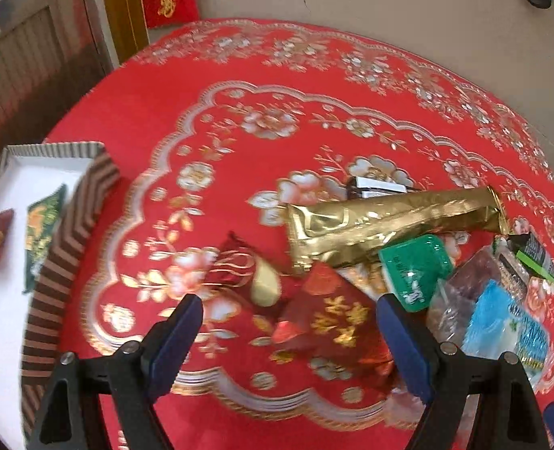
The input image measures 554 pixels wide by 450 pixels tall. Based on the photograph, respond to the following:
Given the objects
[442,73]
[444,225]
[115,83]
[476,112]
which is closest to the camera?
[444,225]

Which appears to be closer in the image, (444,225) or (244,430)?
(244,430)

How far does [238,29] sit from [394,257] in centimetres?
45.6

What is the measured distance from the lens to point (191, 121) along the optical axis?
20.6 centimetres

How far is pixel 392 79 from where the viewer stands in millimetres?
280

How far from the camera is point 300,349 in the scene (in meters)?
0.109

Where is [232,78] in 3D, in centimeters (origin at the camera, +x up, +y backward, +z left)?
(16.9, -24.6, 5.3)

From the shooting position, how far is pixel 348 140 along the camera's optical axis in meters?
0.203

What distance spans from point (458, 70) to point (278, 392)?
632mm

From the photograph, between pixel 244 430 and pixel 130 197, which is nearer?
pixel 244 430

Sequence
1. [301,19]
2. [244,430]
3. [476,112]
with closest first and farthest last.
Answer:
[244,430]
[476,112]
[301,19]

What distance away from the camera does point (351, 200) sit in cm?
14.8

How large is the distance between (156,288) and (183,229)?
0.043m

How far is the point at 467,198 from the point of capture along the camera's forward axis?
0.133 meters

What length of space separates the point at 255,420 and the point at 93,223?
0.562 feet

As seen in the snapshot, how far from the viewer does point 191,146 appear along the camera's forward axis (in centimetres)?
19.0

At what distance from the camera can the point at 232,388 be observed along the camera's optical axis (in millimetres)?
111

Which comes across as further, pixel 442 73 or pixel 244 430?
pixel 442 73

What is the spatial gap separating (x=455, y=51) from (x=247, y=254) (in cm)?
57.5

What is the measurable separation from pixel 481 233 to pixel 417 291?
114mm

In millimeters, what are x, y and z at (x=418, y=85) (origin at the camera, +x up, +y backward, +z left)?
(214, -284, -209)

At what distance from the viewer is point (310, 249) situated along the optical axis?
142 mm

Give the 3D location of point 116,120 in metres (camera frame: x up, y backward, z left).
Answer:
(0.115, -0.211, 0.177)
